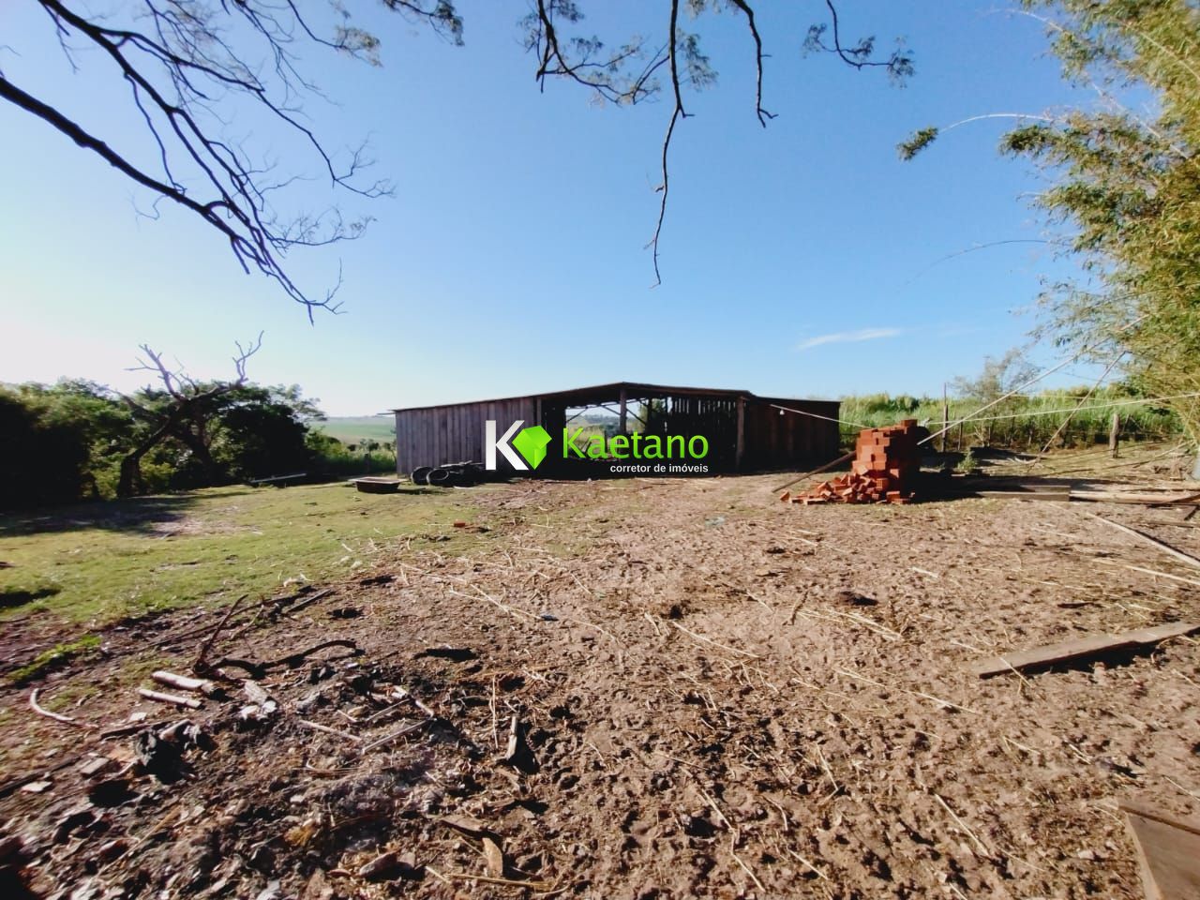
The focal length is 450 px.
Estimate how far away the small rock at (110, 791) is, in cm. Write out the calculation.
Edges: (87, 796), (130, 783)
Physical span ≈ 15.6 cm
Span in pixels = √((130 − 87)² + (796 − 783)²) = 45 px
Depth = focal length × physical span ÷ span in pixels = 450 × 15.6 ÷ 45 = 156.0 cm
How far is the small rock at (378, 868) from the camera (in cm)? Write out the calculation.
Edges: (358, 876), (398, 856)
Physical span ≈ 13.5 cm
Span in pixels = √((398 − 358)² + (876 − 856)²) = 45 px
Depth = focal length × physical span ÷ span in pixels = 450 × 13.5 ÷ 45 = 135.0 cm
